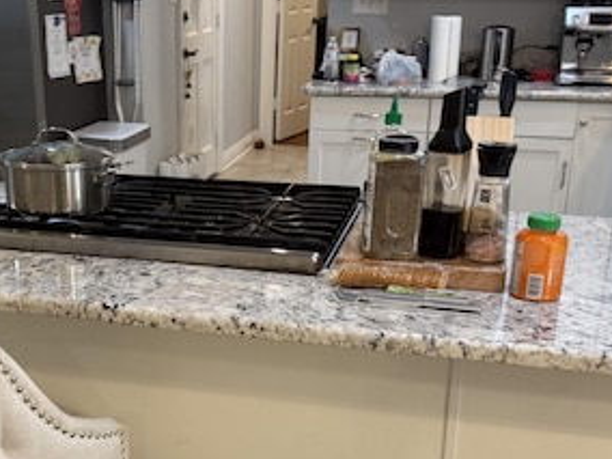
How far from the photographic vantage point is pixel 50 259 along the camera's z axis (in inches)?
72.5

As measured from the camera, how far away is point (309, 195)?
88.9 inches

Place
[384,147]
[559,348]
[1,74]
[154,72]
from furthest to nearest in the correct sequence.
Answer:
[154,72] → [1,74] → [384,147] → [559,348]

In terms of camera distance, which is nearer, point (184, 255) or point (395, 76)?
point (184, 255)

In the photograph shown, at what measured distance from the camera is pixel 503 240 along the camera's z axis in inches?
73.0

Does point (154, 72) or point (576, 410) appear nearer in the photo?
point (576, 410)

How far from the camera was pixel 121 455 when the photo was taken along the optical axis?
1.69 m

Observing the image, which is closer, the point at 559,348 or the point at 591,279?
the point at 559,348

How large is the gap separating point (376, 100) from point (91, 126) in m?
1.31

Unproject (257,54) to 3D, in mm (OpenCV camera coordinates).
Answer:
(-393, -1352, 7871)

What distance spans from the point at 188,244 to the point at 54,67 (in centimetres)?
255

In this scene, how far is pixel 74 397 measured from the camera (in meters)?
1.83

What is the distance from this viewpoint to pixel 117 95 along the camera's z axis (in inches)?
191

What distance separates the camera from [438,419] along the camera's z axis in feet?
5.65

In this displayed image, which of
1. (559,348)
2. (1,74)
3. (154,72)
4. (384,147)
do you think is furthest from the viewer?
(154,72)

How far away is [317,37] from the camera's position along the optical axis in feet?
27.6

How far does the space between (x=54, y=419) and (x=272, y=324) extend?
1.22ft

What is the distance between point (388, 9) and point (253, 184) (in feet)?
9.21

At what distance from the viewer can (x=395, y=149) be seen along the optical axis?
1.79 metres

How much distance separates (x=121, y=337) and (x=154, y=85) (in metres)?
3.72

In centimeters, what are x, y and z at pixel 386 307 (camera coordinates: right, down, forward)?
(13, 13, 163)

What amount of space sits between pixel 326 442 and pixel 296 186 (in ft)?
2.42

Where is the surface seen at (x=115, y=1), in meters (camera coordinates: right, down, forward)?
(-0.90, -1.07, 4.68)
